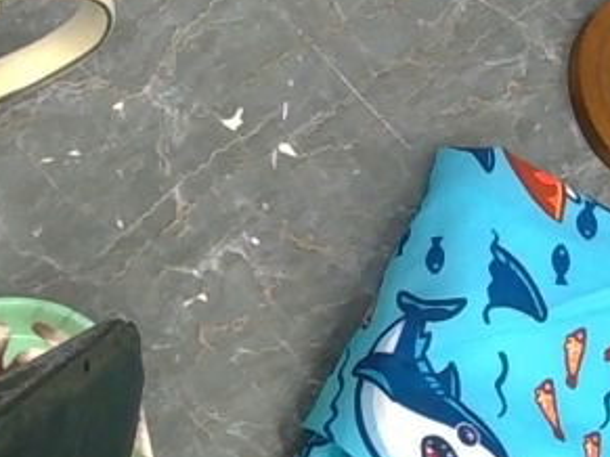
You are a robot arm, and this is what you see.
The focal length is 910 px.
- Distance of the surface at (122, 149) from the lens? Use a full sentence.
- In camera coordinates, the surface at (122, 149) has a depth of 37.0 cm.
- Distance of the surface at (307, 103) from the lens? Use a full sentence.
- In camera coordinates, the surface at (307, 103) has a depth of 39.4 cm.
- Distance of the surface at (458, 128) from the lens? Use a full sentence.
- In camera coordinates, the surface at (458, 128) has a depth of 40.9 cm.
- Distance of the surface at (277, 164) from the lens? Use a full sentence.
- In camera coordinates, the surface at (277, 164) has a depth of 38.4 cm.
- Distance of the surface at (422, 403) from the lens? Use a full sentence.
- In camera coordinates, the surface at (422, 403) has a depth of 32.7 cm.
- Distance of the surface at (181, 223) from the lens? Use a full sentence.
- In camera coordinates, the surface at (181, 223) has a depth of 36.9 cm.
